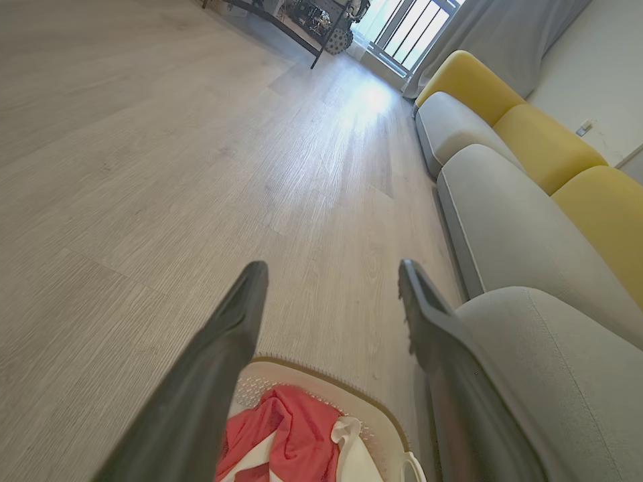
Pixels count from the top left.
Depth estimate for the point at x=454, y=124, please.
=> 193.6 cm
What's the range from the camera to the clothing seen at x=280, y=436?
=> 43.0 cm
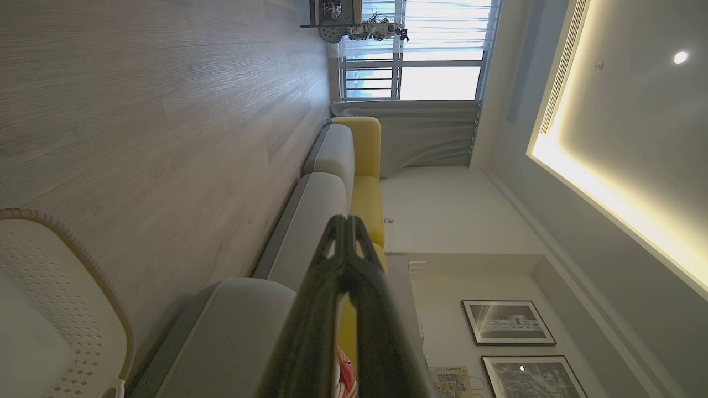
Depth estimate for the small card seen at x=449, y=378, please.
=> 175.3 cm
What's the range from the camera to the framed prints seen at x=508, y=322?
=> 226.0 cm
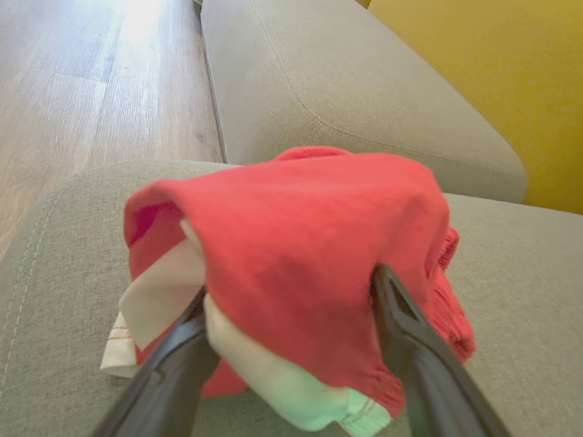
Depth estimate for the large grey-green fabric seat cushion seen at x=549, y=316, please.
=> 29.1 cm
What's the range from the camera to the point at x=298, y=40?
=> 71.7 cm
